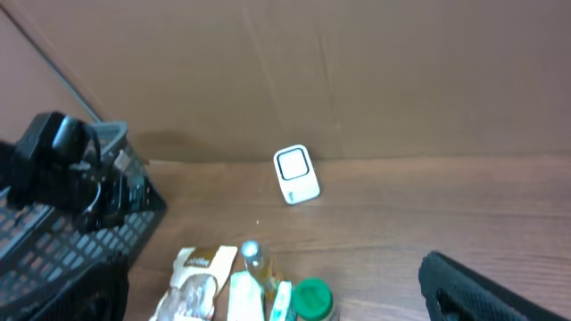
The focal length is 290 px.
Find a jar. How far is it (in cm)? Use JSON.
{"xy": [314, 303], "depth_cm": 46.4}
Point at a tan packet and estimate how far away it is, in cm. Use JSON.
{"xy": [202, 263], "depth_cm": 64.7}
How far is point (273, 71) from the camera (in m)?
0.67
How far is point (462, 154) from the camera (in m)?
0.69
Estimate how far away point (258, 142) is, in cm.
85.3
